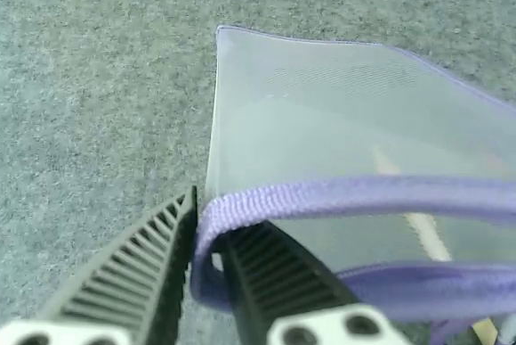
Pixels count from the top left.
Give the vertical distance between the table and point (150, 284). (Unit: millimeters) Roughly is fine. Its height is 168 mm.
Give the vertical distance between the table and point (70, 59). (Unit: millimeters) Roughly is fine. It's 0 mm up.
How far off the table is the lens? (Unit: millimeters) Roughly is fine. The camera is at 257 mm.
